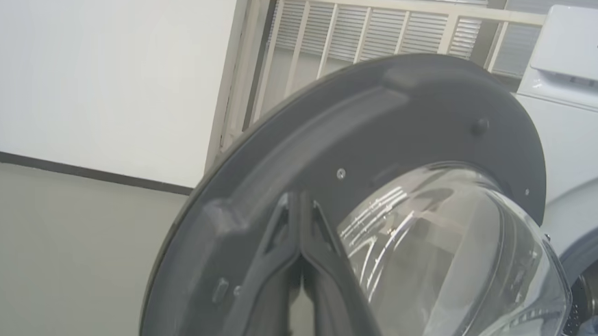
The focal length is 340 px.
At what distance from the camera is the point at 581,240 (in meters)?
0.424

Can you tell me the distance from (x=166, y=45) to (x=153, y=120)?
315 mm

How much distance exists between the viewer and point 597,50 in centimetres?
37.7

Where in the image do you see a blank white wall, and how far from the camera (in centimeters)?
(43,25), 123.3 centimeters

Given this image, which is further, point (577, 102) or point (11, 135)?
point (11, 135)

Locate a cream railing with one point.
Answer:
(364, 19)

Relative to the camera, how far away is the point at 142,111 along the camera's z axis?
4.563 feet

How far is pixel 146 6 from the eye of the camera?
49.22 inches

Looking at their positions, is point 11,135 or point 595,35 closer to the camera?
point 595,35

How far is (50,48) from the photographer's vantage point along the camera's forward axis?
1265 millimetres

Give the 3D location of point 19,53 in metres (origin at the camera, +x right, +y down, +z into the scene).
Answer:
(-1.075, -0.441, 1.257)

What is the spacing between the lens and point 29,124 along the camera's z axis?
1.355m

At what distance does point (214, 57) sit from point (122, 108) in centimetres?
43.0

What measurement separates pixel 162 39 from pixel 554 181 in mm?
1345

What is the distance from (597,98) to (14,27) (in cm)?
173.0

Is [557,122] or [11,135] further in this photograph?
[11,135]

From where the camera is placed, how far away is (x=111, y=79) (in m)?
1.333

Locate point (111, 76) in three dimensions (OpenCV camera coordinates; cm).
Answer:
(-74.6, -36.6, 132.8)

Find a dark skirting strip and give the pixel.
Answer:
(29,159)

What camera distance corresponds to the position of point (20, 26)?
4.019 ft
